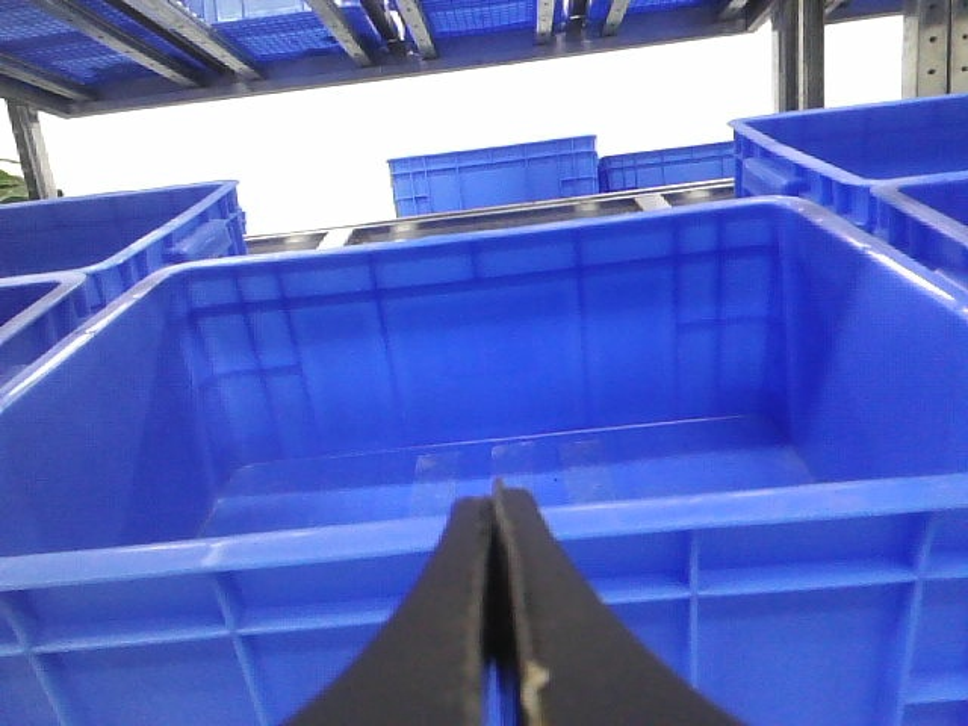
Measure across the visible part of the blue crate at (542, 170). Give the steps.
Real size ≈ 42.9 cm
Edge pixels: (393, 188), (596, 164)
Size in the image = √((596 - 393)² + (188 - 164)²) = 204 px
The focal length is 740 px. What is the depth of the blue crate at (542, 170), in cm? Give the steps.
Depth = focal length · real size / size in the image = 740 · 42.9 / 204 = 155.6 cm
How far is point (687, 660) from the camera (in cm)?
23.3
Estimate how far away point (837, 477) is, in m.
0.437
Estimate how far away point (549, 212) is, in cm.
119.1
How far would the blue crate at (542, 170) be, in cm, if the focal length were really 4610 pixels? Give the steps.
Depth = focal length · real size / size in the image = 4610 · 42.9 / 204 = 969.5 cm
